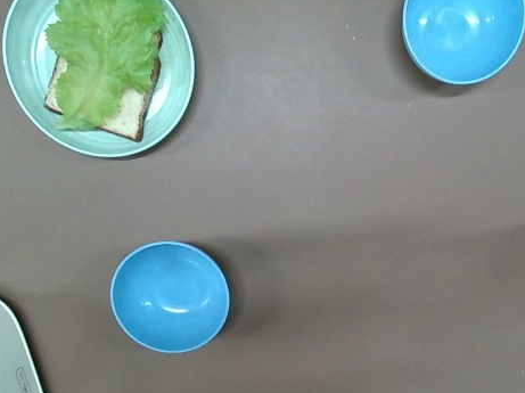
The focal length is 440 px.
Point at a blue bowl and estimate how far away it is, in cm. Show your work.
Position in the image: (462, 23)
Edges: (403, 31), (524, 31)
Apparent size = 524 - 403 = 121 px
Real size ≈ 13.0 cm
Depth = focal length × real size / apparent size = 440 × 13.0 / 121 = 47.3 cm
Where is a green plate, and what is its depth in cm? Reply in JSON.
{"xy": [30, 58], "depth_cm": 47.5}
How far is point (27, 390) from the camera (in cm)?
53.1
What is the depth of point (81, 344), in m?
0.563
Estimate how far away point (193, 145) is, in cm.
51.6
